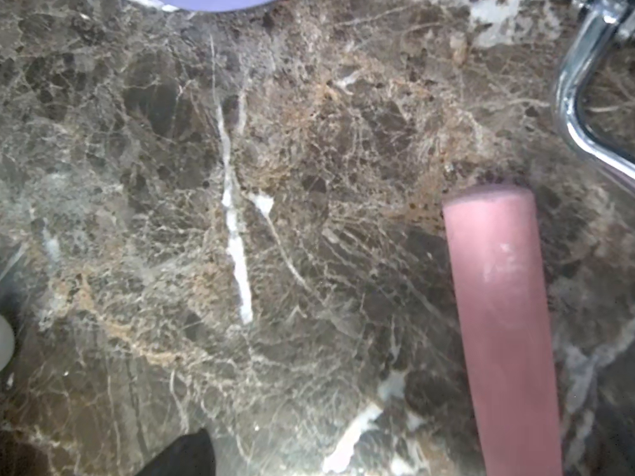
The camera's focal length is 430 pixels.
distance camera pixel x=139, y=352
(Unit: m) Number only.

0.183

how far is it pixel x=403, y=169 to pixel x=114, y=329
(Unit: m) Number only.

0.129

What's the range from the camera to pixel x=403, y=169? (Unit: m) Number only.

0.151

